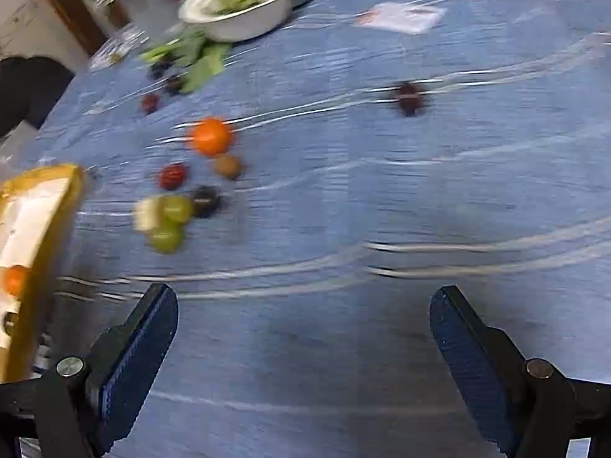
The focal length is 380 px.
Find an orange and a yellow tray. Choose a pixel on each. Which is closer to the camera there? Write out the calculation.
Orange: pixel (210, 137), depth ≈ 31.2 cm
Yellow tray: pixel (24, 226), depth ≈ 39.6 cm
Depths: 31.2 < 39.6
Closer: orange
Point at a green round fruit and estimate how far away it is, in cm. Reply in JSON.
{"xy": [176, 207], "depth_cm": 28.2}
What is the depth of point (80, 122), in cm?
51.0
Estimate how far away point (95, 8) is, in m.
1.380
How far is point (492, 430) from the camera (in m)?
0.062
